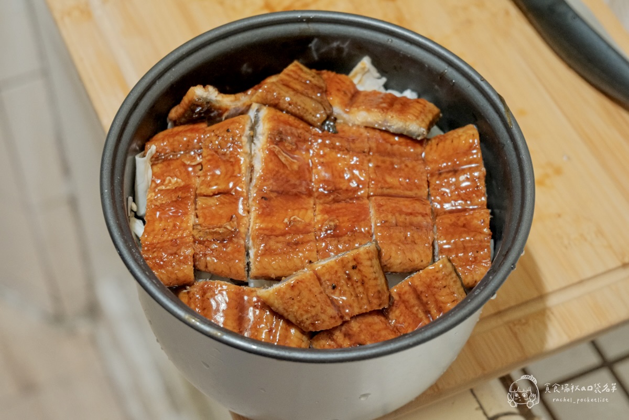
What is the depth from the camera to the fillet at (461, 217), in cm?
59.7
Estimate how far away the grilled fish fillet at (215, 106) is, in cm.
62.0
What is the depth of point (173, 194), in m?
0.583
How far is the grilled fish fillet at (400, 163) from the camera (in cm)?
60.9
